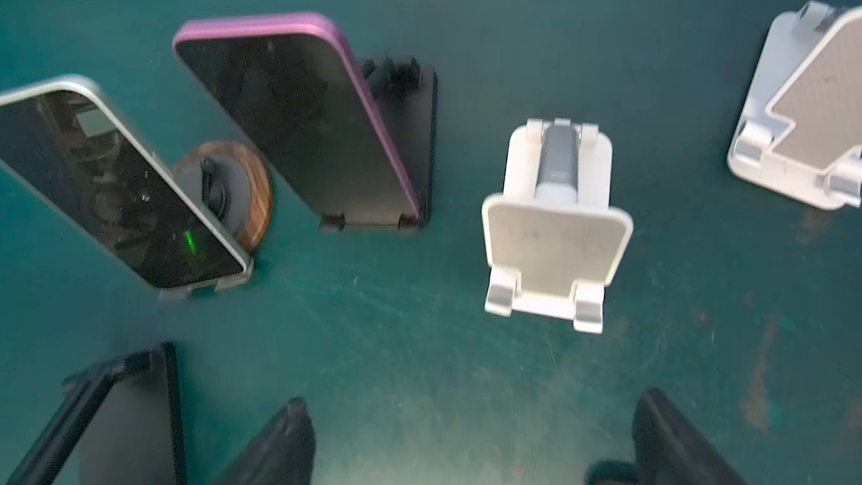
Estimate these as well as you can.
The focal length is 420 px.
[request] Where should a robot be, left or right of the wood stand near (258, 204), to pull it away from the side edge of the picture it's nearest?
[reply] right
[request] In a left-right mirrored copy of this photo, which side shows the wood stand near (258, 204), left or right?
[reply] right
